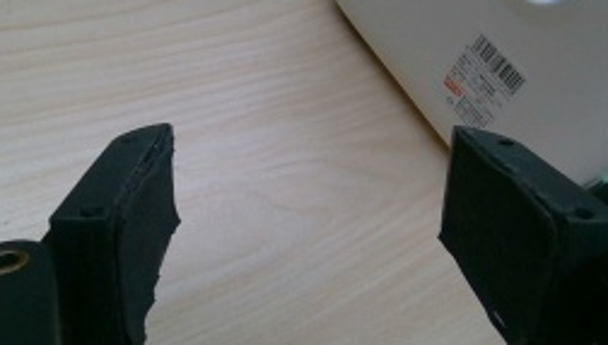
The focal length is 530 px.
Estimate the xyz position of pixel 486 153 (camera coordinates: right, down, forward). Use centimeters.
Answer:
(3.1, -0.3, 9.3)

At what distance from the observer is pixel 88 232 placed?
0.068 m

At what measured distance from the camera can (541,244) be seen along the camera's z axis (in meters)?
0.077

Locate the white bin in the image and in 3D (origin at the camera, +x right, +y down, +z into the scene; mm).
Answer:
(601, 32), at (90, -43, 162)

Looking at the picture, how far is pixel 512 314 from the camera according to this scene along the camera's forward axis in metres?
0.084

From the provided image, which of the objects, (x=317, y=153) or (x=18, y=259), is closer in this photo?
(x=18, y=259)

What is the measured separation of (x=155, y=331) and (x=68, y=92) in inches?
4.23

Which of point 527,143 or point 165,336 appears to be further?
point 527,143

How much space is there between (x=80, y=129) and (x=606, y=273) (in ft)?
0.622

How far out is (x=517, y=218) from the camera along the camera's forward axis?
0.082 m

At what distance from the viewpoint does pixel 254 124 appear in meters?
0.229

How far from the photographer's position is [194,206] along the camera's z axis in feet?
0.663

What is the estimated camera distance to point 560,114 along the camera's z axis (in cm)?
18.7

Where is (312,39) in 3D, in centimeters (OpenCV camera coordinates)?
(0.4, -6.8, 26.7)

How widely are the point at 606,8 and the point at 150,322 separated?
173 mm

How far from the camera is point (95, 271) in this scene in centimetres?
7.0

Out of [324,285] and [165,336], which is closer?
[165,336]

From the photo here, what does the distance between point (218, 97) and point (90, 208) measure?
0.167 meters
